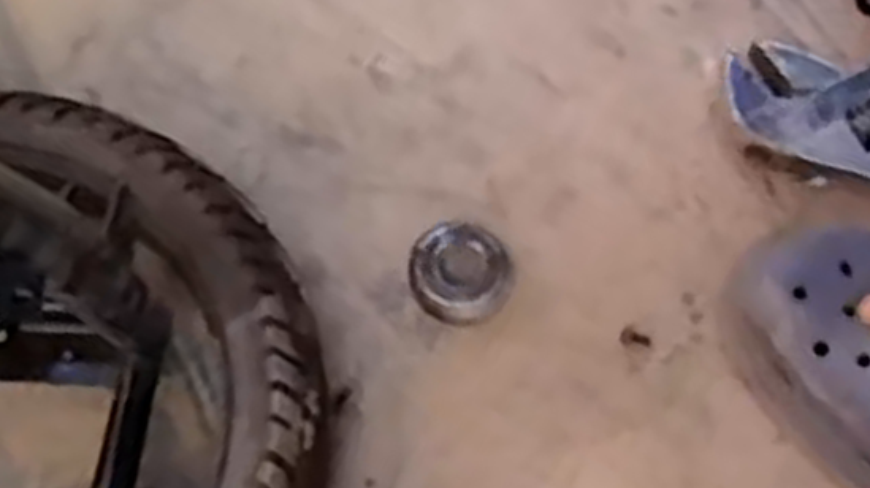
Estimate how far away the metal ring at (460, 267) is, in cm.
67.8
